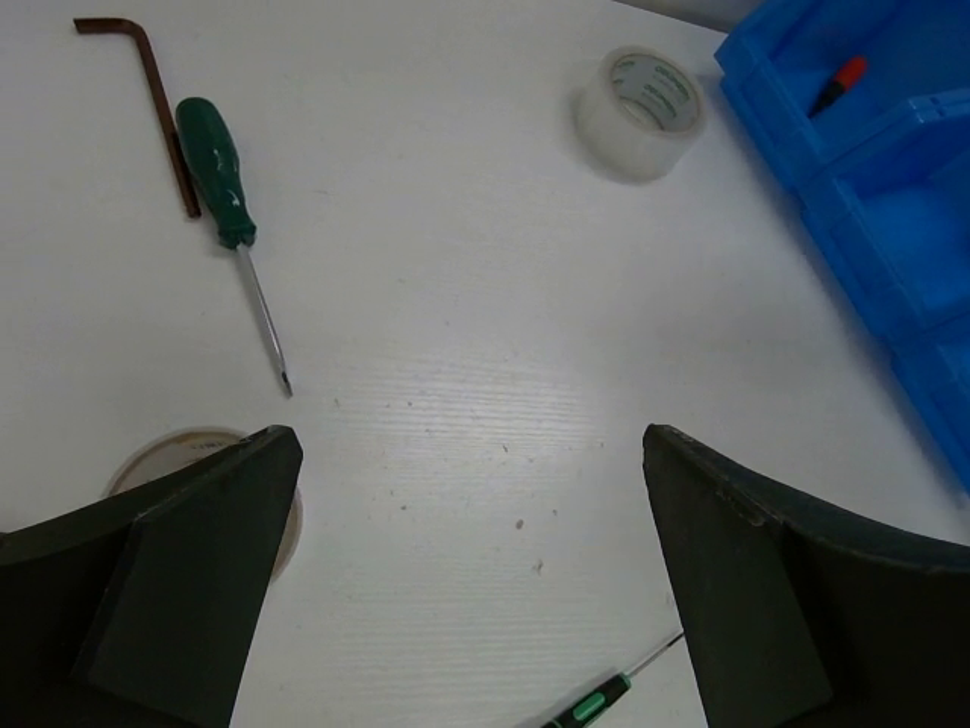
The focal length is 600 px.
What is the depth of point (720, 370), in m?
0.441
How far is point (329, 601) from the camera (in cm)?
31.1
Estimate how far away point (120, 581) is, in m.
0.081
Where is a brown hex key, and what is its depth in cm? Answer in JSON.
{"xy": [85, 26], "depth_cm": 37.9}
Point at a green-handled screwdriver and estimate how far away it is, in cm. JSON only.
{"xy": [206, 144], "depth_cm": 35.3}
